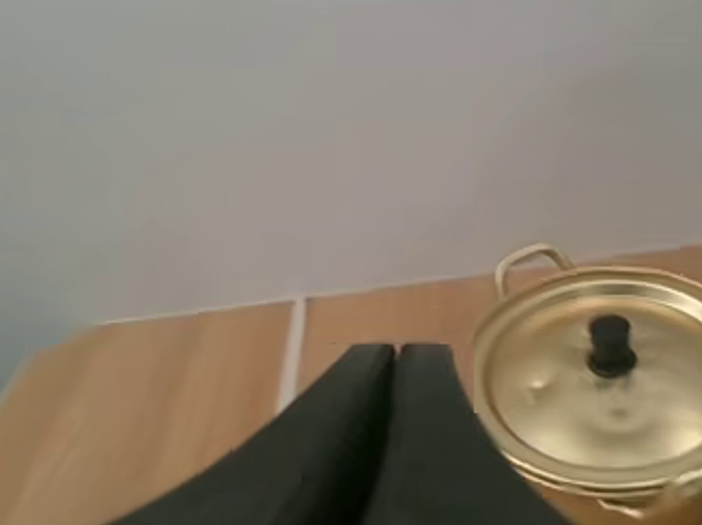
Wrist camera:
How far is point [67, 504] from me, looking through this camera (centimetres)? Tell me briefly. Looking through the camera, point [67, 504] is about 56.8 centimetres away.
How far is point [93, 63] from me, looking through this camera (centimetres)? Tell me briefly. Looking through the camera, point [93, 63] is about 58.5 centimetres away.
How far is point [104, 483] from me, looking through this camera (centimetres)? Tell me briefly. Looking through the camera, point [104, 483] is about 57.6 centimetres away.
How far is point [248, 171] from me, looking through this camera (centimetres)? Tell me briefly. Looking through the camera, point [248, 171] is about 62.7 centimetres away.
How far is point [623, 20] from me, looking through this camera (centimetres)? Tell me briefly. Looking through the camera, point [623, 20] is about 53.4 centimetres away.
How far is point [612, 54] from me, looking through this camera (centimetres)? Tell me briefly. Looking through the camera, point [612, 54] is about 54.9 centimetres away.
